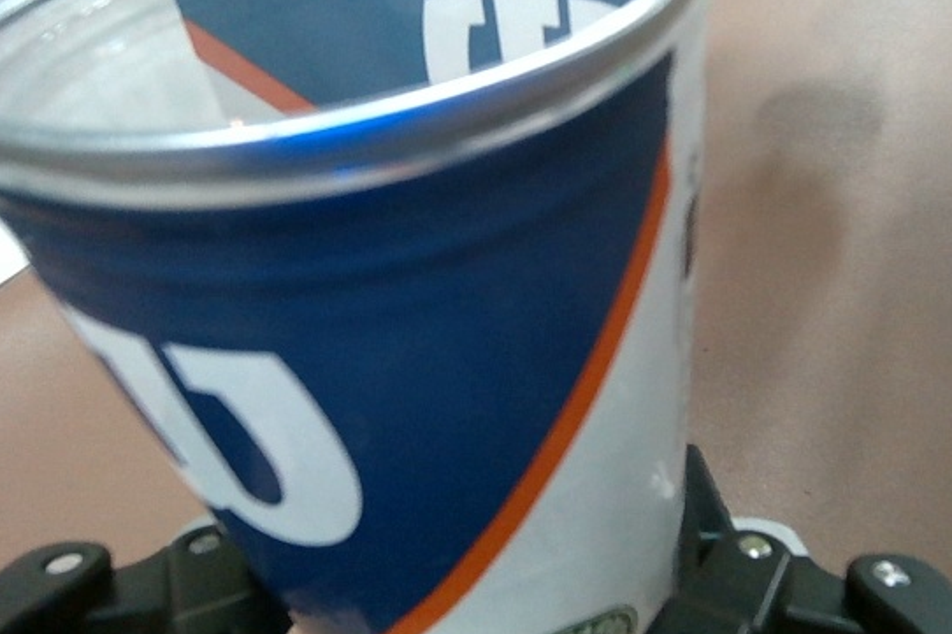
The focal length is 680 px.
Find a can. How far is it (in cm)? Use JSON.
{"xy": [343, 136], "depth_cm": 6.1}
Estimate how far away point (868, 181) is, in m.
0.362
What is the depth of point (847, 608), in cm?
10.3
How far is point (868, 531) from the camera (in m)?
0.221
